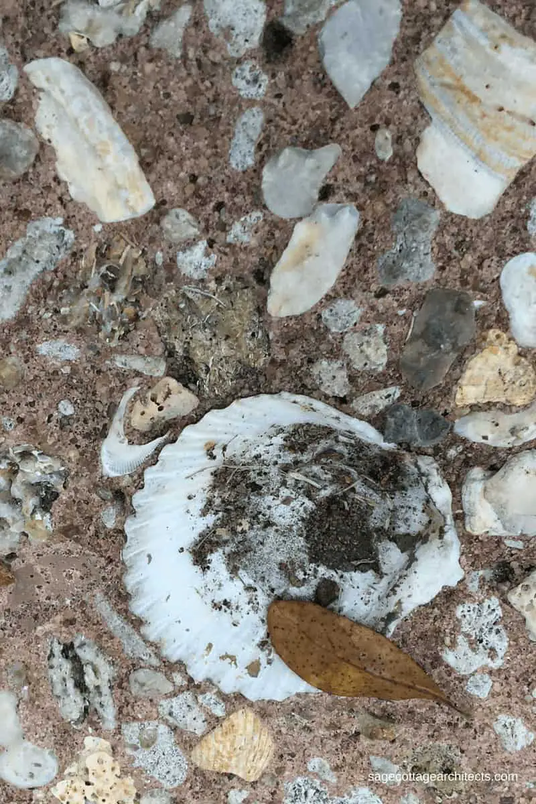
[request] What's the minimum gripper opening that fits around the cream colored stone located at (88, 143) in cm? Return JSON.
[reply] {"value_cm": 1.5}
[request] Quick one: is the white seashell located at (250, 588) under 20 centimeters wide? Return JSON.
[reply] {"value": true}
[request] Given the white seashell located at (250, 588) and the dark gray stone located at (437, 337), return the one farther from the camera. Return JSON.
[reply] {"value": "white seashell"}
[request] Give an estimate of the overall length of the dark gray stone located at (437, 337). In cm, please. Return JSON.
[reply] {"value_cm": 2.4}
